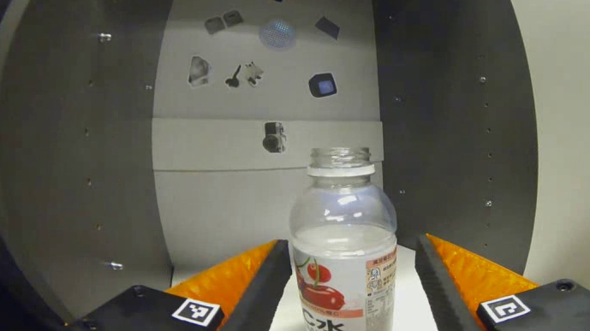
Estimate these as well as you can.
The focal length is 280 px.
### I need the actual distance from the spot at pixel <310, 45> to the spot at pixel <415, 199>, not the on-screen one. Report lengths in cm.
30.1 centimeters

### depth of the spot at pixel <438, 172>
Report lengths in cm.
31.4 centimeters

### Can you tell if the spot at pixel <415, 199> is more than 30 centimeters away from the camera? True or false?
true

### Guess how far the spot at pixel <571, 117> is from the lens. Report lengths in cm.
13.7 centimeters

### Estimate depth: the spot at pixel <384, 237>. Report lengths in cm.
13.7 centimeters

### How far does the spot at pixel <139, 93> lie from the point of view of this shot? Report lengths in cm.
24.8 centimeters

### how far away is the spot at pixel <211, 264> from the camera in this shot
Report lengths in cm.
35.2 centimeters

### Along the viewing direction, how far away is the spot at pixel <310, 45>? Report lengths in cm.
37.1 centimeters

